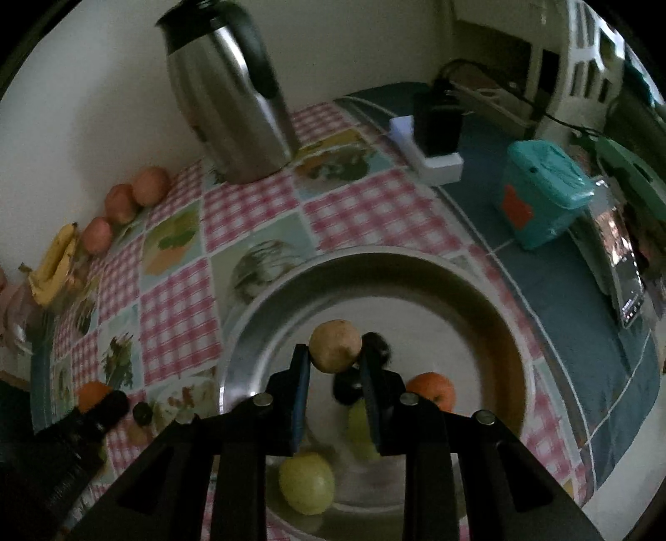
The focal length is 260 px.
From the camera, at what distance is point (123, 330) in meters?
0.262

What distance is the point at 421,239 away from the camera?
9.09 inches

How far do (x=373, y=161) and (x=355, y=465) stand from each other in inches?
12.60

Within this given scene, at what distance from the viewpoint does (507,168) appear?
0.585ft

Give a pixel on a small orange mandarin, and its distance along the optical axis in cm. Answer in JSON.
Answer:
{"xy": [431, 389], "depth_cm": 14.9}

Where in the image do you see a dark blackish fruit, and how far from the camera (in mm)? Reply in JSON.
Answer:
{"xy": [348, 385], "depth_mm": 168}

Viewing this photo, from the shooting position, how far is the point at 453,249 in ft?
0.724

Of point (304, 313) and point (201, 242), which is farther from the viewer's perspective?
point (201, 242)

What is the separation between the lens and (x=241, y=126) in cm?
24.8

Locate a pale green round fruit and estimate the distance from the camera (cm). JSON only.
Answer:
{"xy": [307, 483], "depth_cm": 13.2}

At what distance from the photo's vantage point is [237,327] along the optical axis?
194mm

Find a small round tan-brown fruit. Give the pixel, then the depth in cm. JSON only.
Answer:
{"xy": [335, 346], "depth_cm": 11.1}

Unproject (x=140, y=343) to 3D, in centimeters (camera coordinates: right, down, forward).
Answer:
(-23.9, 7.3, 24.8)

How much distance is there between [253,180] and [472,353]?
1.067ft

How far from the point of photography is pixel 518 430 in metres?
0.119

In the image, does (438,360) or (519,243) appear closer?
(438,360)

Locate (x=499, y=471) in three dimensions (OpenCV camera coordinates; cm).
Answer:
(4.3, 4.8, 4.2)

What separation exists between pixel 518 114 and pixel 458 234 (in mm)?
324

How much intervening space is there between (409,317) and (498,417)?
0.368 feet

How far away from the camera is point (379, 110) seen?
34.4cm

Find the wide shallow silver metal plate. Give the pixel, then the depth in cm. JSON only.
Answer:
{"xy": [495, 316], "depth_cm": 15.9}

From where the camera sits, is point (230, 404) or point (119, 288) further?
point (119, 288)
